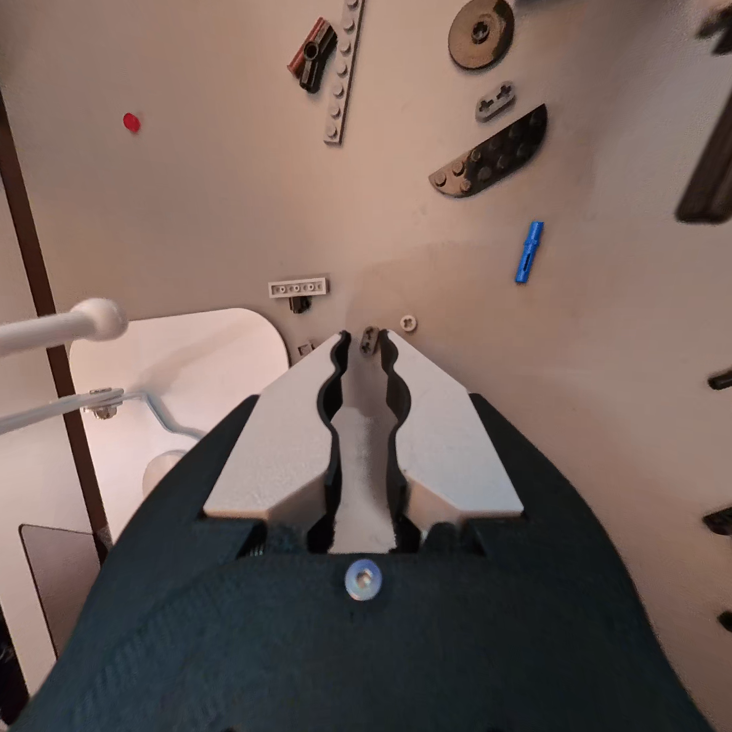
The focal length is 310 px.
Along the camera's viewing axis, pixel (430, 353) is 5.9 inches out.
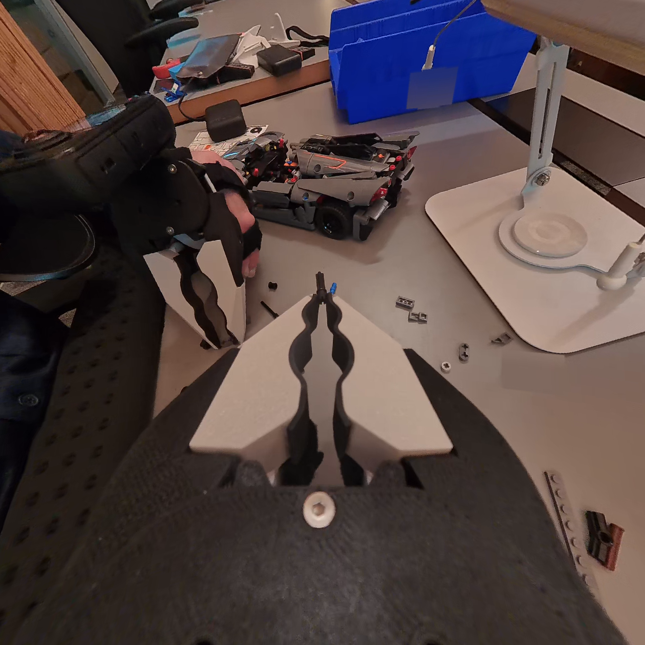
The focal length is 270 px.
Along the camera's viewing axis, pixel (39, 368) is 10.1 inches out.
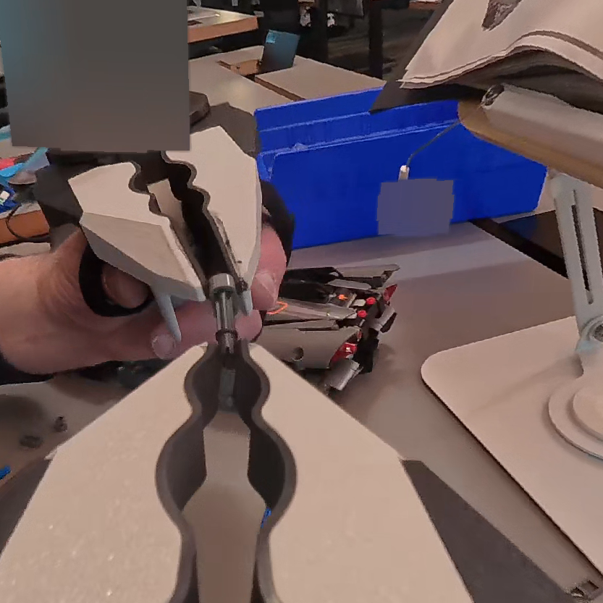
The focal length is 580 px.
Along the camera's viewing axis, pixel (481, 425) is 14.8 inches out.
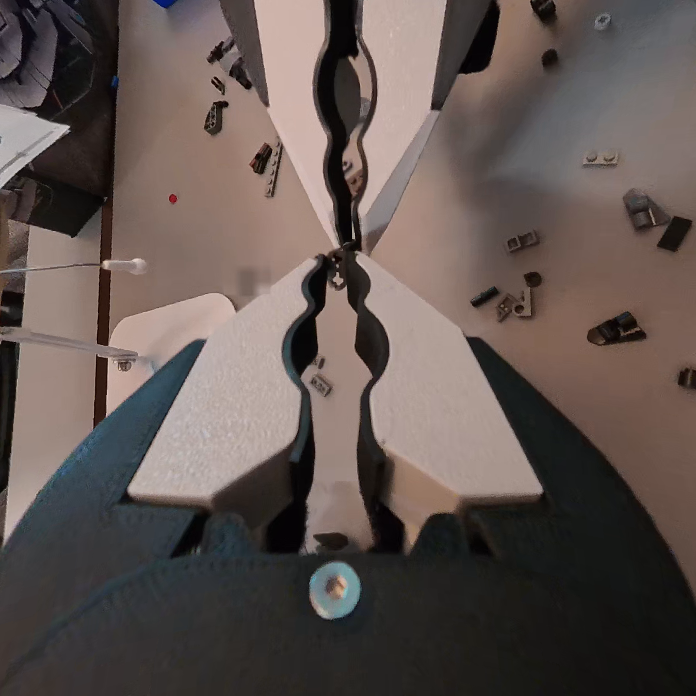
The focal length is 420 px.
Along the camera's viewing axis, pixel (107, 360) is 16.3 inches out.
